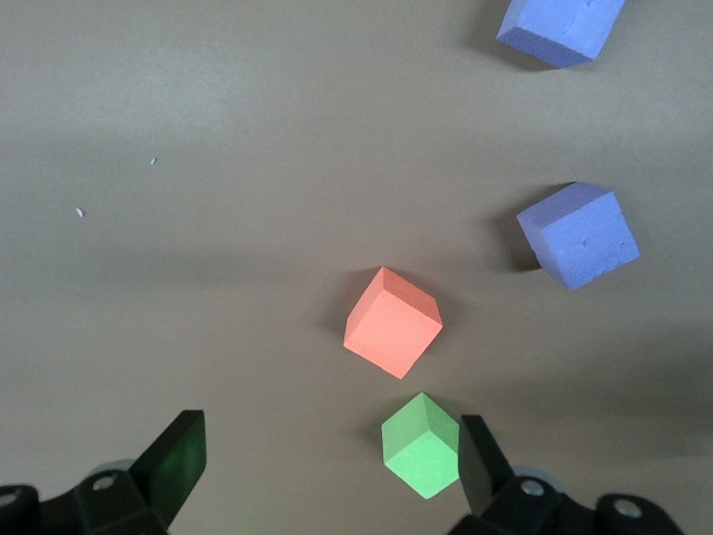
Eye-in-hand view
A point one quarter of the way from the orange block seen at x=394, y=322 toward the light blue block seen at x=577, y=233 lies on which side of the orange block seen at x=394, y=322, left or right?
Right.
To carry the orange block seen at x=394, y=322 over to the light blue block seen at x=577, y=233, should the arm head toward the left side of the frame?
No.
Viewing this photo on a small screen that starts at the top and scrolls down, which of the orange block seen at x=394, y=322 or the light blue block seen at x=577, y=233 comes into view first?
The light blue block.
